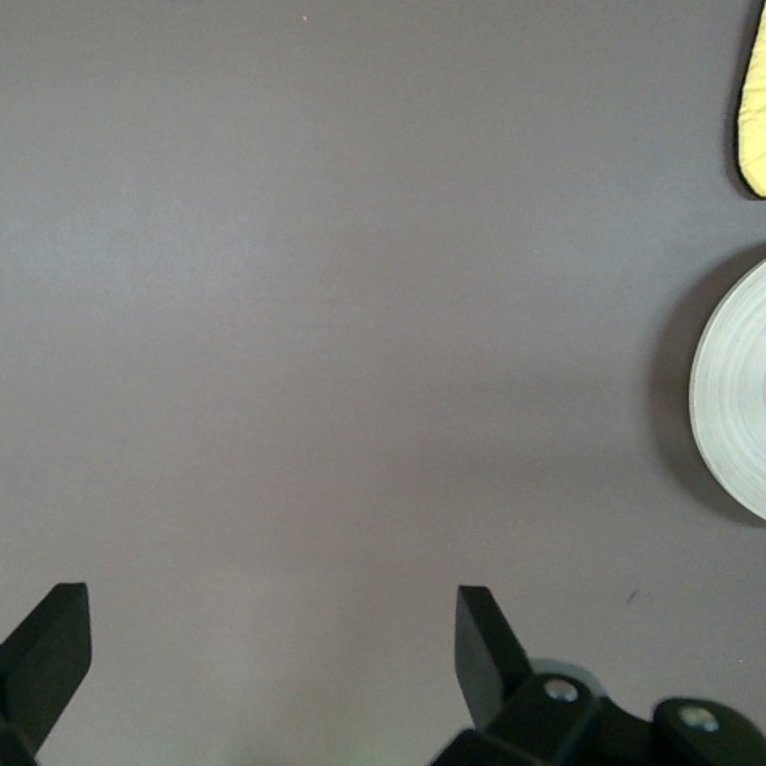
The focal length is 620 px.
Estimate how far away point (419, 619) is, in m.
0.676
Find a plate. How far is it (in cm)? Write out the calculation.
Position in the image: (753, 389)
Edges: (754, 268), (754, 511)
Apparent span = 511 − 268 = 243 px
True span ≈ 23.5 cm
Depth = focal length × true span / apparent span = 620 × 23.5 / 243 = 60.0 cm
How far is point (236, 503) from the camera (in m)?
0.668
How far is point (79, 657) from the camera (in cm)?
14.4
